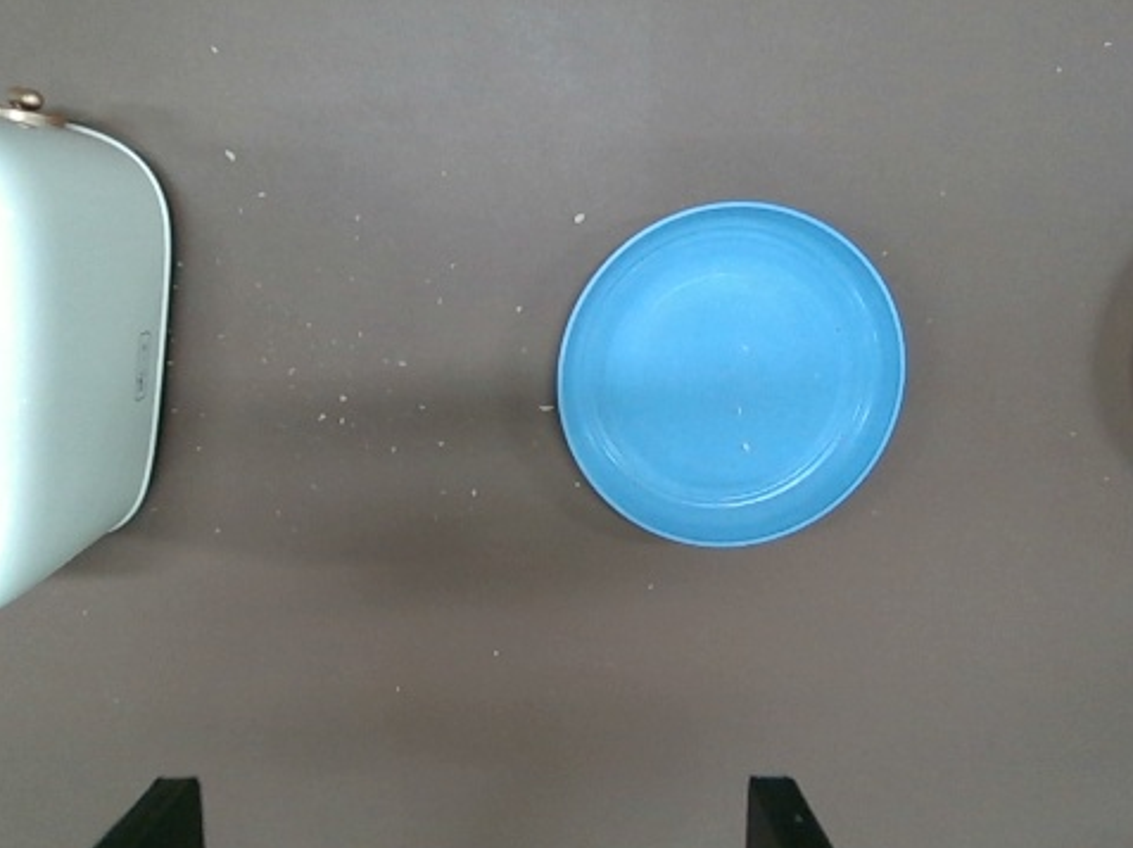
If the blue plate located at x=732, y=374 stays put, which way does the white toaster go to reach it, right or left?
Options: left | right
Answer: right
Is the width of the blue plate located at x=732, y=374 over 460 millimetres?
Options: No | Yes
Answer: No
